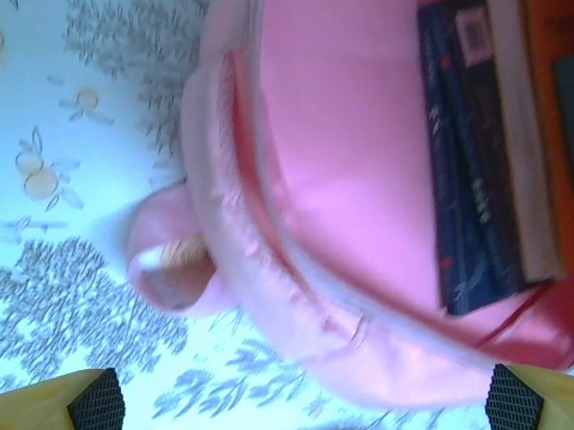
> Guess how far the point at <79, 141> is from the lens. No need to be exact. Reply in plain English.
Maybe 21 cm.
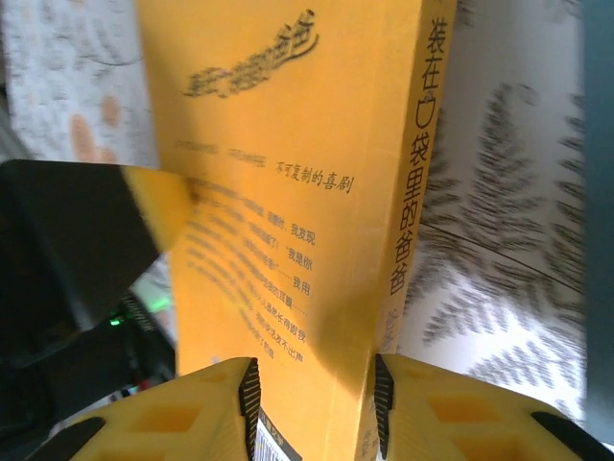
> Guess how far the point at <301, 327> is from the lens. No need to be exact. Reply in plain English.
Maybe 13 cm.
